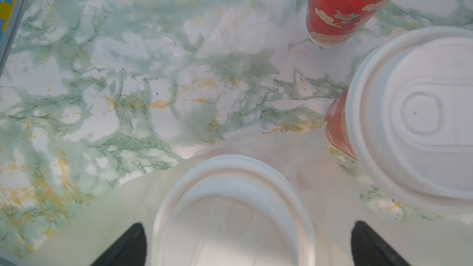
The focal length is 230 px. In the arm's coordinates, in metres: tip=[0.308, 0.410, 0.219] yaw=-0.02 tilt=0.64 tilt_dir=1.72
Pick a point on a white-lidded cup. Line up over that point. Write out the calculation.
White-lidded cup: pixel (231, 264)
Spot straight below the gripper: (247, 221)
Offset right in the picture ≈ -0.009 m
Offset up in the picture ≈ -0.019 m
Picture right, in the arm's axes = (cos(yaw), sin(yaw)) = (cos(-0.02), sin(-0.02)) = (1.000, -0.020)
Picture up, in the arm's axes = (-sin(yaw), cos(yaw)) = (0.020, 1.000)
Move = offset right × picture right + offset up × picture up = -0.009 × (1.000, -0.020) + (-0.019) × (0.020, 1.000) = (-0.009, -0.019) m
New position = tip + move = (0.308, 0.410) + (-0.009, -0.019) = (0.299, 0.391) m
Length of the move = √((-0.009)² + (-0.019)²) = 0.021 m
Lined up to begin with (within 0.02 m)? 0.021 ≥ 0.02, so no
